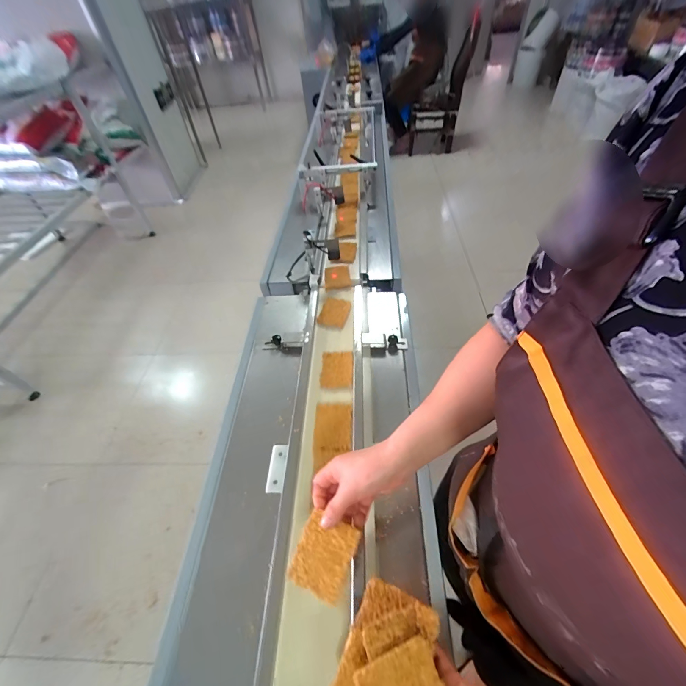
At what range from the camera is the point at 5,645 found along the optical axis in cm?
102.6

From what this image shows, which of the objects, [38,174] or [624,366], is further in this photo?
[38,174]

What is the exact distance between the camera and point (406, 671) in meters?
0.355

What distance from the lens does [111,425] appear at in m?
1.459

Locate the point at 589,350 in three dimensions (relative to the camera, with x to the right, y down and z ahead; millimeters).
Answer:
(147, 5, 203)

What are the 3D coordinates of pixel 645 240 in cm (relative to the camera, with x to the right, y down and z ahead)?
(16.6, -5.6, 18.5)

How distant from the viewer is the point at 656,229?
0.597 ft

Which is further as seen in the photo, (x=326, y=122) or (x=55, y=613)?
(x=326, y=122)

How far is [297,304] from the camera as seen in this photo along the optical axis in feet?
2.811

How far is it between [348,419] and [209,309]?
1447 millimetres

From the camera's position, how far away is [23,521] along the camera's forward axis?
1245mm

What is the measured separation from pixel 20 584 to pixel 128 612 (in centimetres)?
40.1

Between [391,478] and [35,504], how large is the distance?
1.570 m

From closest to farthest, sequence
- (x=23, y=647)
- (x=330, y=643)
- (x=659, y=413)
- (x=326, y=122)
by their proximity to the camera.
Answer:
(x=659, y=413)
(x=330, y=643)
(x=23, y=647)
(x=326, y=122)

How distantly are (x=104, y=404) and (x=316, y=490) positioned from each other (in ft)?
5.033

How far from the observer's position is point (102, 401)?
1.562m

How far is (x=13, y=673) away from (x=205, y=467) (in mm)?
718

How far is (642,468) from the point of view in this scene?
0.165m

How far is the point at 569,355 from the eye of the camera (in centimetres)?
21.3

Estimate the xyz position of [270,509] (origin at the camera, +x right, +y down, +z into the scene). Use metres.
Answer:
(-0.120, 0.277, 0.565)

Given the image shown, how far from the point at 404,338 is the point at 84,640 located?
132.0 cm

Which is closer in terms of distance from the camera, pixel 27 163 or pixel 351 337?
pixel 351 337

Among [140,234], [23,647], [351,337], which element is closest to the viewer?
[351,337]
